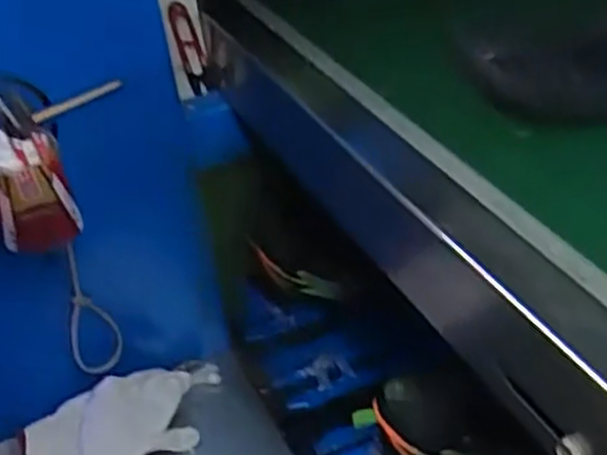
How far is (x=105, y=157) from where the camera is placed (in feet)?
2.955

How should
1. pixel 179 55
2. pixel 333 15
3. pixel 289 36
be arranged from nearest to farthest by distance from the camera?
1. pixel 289 36
2. pixel 179 55
3. pixel 333 15

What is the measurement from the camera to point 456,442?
73.3 cm

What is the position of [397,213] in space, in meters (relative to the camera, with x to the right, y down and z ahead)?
(0.062, -0.008, 0.514)

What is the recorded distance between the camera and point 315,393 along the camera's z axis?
35.10 inches

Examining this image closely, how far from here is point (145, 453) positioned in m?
0.793

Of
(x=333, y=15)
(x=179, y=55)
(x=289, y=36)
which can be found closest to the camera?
(x=289, y=36)

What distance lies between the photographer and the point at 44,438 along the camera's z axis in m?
0.794

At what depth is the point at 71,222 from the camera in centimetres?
68.1

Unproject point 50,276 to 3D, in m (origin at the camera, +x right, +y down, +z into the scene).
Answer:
(-0.240, 0.048, 0.761)

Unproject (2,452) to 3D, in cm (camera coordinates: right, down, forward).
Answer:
(-32.5, 24.5, 85.6)

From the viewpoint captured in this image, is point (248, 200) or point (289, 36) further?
point (248, 200)

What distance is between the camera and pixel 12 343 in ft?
2.629

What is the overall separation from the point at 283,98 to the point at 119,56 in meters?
0.281

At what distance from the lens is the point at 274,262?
0.978 meters

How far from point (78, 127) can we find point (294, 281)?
31.1cm

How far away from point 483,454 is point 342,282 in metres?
0.303

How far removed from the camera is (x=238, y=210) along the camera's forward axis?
0.928 m

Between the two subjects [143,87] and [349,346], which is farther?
[349,346]

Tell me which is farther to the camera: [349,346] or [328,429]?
[349,346]

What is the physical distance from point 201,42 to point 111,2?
10.9cm

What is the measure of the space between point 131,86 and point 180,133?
0.075 meters

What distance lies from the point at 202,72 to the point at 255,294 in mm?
332
